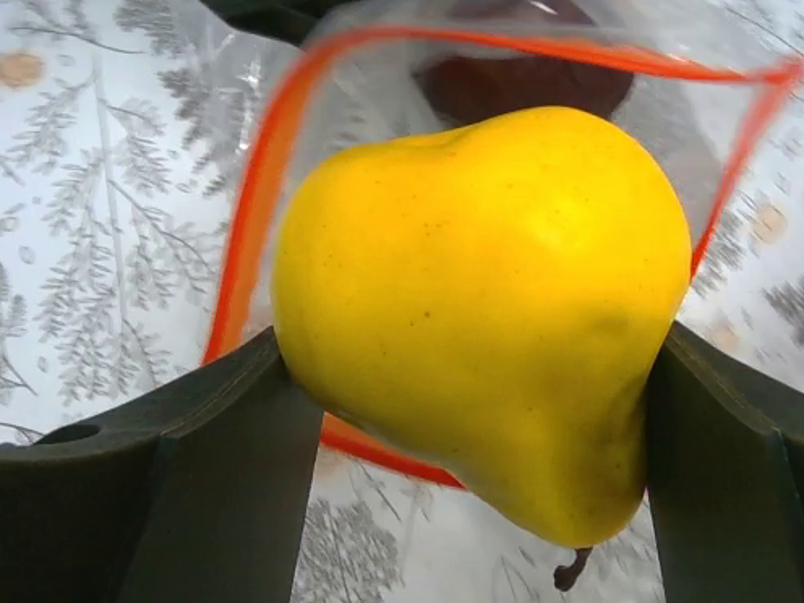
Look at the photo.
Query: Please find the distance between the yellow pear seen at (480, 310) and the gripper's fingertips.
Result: Roughly 2.1 in
